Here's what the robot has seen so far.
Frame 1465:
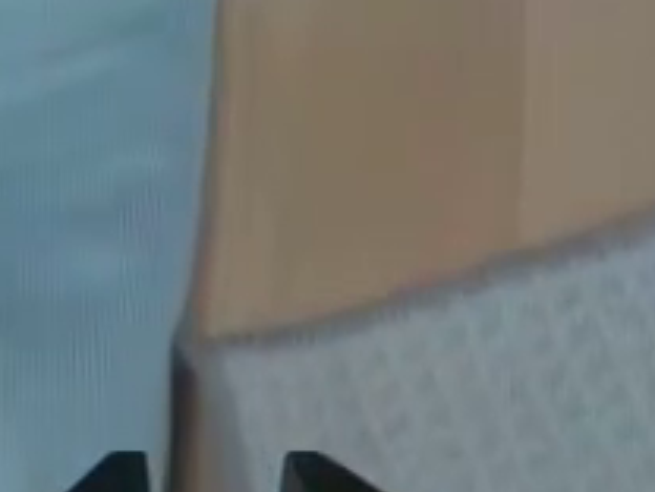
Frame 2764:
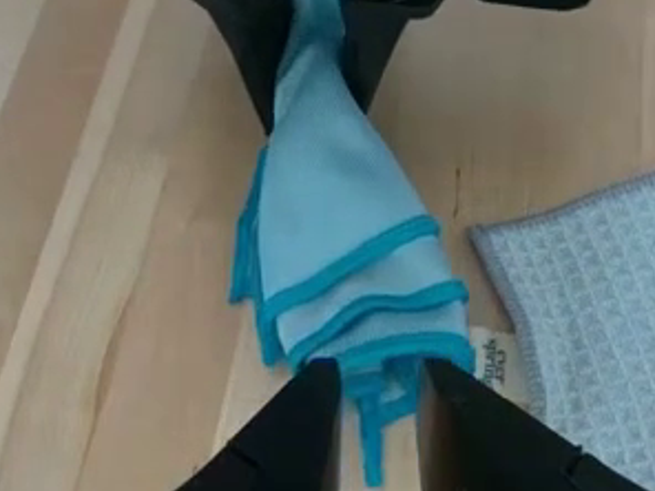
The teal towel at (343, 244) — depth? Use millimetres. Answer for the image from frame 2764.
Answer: The teal towel at (343, 244) is at a depth of 232 millimetres.
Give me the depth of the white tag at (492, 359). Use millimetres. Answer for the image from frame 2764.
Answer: Seen from the camera, the white tag at (492, 359) lies at a depth of 244 millimetres.
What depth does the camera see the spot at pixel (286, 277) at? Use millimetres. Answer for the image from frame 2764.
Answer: The spot at pixel (286, 277) lies at roughly 234 millimetres from the camera.
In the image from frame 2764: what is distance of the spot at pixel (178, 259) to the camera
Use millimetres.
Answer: Along the camera's viewing axis, the spot at pixel (178, 259) is 282 millimetres out.
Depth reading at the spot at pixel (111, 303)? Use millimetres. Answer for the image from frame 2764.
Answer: The range from the camera to the spot at pixel (111, 303) is 279 millimetres.
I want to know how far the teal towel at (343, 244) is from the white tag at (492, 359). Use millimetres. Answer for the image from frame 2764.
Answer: As the crow flies, the teal towel at (343, 244) to the white tag at (492, 359) is 65 millimetres.
